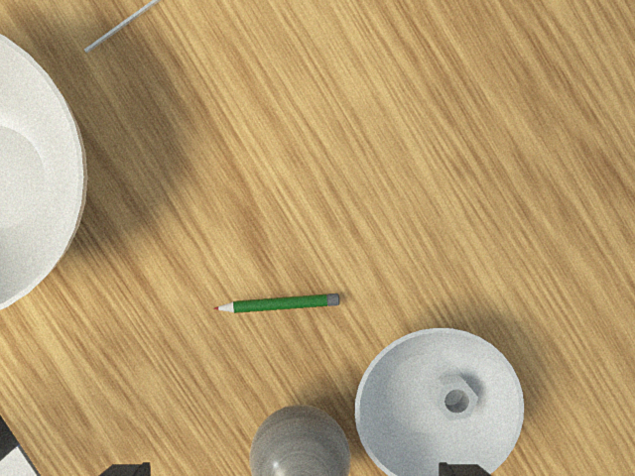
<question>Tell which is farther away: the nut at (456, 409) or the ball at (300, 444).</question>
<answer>the nut</answer>
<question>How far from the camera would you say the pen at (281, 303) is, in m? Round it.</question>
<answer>Roughly 0.35 m.</answer>
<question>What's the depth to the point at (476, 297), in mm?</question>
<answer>Roughly 365 mm.</answer>
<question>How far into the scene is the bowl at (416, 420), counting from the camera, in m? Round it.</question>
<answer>About 0.37 m.</answer>
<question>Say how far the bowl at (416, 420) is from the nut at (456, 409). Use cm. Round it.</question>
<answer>About 3 cm apart.</answer>
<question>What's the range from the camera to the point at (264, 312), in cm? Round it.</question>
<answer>Maybe 36 cm.</answer>
